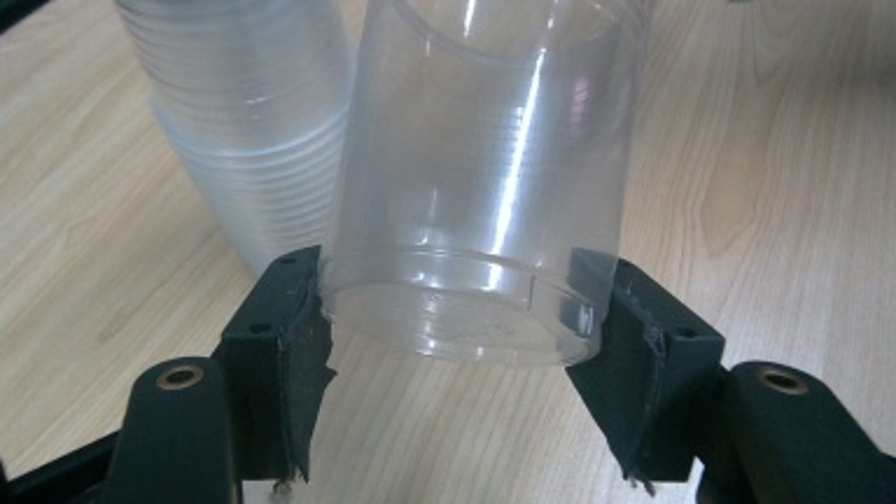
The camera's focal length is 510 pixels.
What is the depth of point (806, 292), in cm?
21.0
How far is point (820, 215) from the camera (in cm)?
22.9
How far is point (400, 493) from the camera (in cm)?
18.0
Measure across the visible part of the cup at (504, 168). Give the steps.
Physical span ≈ 4.9 cm
Endpoints: (344, 146), (621, 185)
Apparent span = √((621 − 344)² + (185 − 146)²) = 280 px
